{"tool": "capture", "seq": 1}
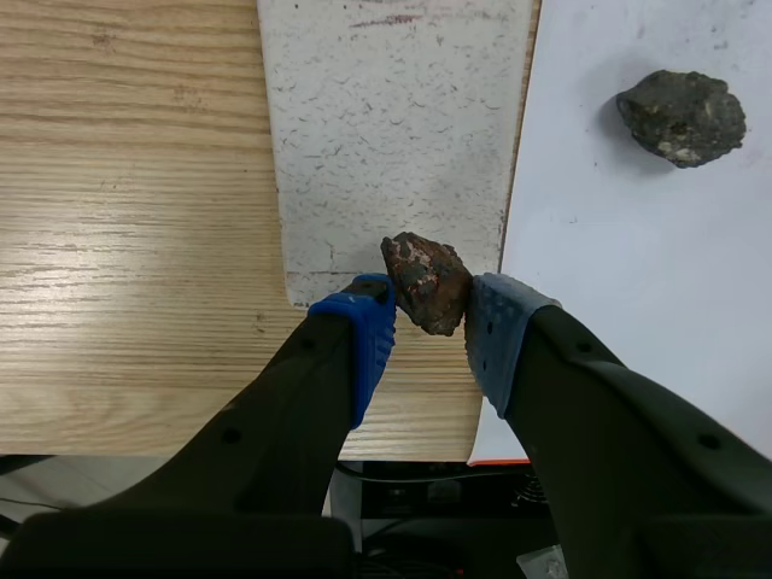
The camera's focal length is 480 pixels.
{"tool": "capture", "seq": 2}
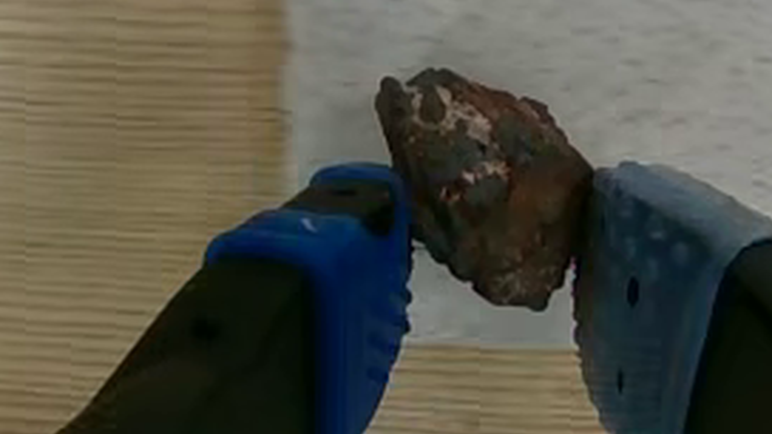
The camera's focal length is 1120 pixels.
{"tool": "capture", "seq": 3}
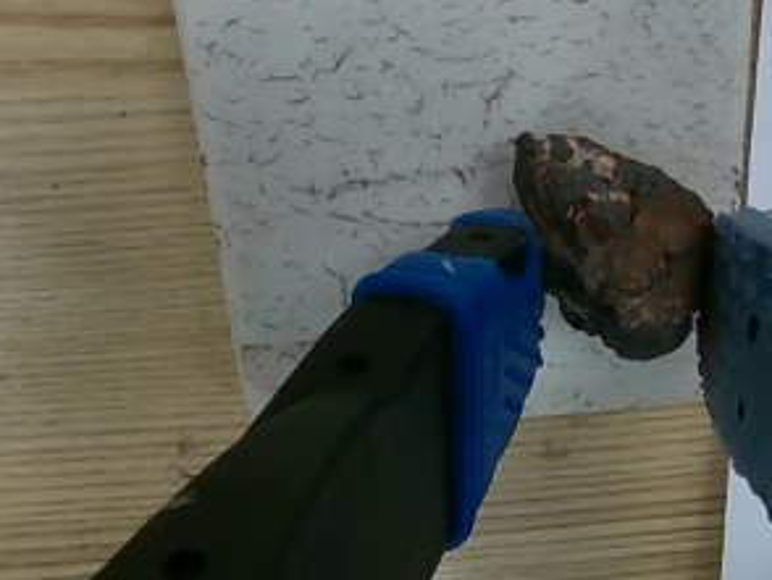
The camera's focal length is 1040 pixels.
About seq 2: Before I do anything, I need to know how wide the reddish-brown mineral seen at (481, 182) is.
24 mm
